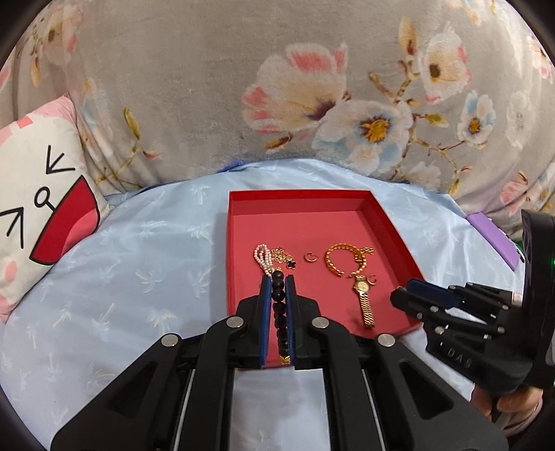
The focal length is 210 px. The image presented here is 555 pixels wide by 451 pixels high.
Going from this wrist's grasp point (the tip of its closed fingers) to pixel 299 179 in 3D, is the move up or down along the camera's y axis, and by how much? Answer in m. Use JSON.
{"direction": "up", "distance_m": 0.121}

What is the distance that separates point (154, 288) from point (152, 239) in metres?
0.088

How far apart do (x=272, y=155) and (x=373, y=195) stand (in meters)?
0.208

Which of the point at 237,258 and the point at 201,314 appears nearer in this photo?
the point at 201,314

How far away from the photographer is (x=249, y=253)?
0.961 feet

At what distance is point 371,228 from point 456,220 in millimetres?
315

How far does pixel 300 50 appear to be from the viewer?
0.817ft

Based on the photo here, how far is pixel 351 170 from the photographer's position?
0.443 meters

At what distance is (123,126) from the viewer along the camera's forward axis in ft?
0.992

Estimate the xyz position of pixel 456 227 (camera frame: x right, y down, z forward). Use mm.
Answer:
(453, 7, 398)

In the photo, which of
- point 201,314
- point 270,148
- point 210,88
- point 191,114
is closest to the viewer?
point 201,314

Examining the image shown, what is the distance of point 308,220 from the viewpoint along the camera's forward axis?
1.148 feet

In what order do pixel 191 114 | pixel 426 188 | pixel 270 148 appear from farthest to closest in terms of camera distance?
pixel 426 188, pixel 270 148, pixel 191 114

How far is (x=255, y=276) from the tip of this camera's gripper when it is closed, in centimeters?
14.4

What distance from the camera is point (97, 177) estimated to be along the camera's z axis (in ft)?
1.208

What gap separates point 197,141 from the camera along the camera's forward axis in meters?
0.364

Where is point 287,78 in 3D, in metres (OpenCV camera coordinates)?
(0.017, -0.239, 0.288)

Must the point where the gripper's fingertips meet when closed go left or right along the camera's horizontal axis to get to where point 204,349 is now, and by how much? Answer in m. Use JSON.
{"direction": "left", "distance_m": 0.024}

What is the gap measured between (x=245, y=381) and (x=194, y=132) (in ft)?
1.291

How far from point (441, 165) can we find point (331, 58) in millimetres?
399

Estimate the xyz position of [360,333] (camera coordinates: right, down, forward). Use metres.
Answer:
(0.101, 0.132, 0.221)

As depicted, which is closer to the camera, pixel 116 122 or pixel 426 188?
pixel 116 122

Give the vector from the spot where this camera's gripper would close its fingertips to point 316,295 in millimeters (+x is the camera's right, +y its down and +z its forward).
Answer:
(49, 54, 125)

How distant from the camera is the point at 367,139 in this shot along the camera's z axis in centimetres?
38.3

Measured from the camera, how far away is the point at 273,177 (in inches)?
15.52

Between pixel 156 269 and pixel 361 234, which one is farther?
pixel 361 234

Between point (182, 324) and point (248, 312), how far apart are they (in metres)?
0.176
